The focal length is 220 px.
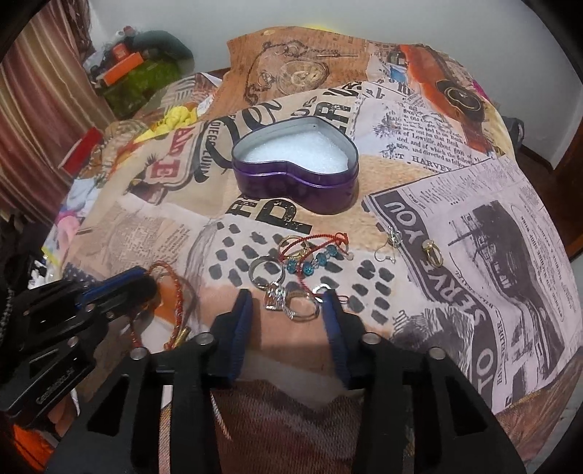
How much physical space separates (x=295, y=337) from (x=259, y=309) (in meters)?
0.03

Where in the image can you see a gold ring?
(432, 253)

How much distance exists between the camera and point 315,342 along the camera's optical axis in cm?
10.7

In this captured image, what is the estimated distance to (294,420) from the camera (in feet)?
0.26

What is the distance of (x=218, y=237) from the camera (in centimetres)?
15.6

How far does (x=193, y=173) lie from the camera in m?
0.24

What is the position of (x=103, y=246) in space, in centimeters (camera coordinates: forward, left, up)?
(18.0, 18.9, -0.6)

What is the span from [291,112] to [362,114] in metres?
0.10

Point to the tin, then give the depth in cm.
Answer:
(297, 175), 15.2 cm

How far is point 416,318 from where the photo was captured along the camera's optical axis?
0.356 feet

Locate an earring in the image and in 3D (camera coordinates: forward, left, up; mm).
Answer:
[392, 243], at (143, -75, -2)

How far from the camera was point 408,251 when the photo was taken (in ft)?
0.45

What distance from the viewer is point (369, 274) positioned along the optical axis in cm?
13.4

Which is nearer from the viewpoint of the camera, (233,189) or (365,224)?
(365,224)

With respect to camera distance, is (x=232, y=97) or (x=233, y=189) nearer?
(x=233, y=189)

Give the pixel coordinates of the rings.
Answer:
(288, 297)

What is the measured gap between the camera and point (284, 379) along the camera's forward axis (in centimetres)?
9.4

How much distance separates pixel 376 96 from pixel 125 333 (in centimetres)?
42.5

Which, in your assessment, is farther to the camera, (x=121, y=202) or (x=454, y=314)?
(x=121, y=202)

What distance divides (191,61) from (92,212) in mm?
1576

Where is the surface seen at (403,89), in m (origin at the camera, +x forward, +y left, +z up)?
(0.289, -0.212, 0.268)

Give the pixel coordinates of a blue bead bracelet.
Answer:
(317, 259)
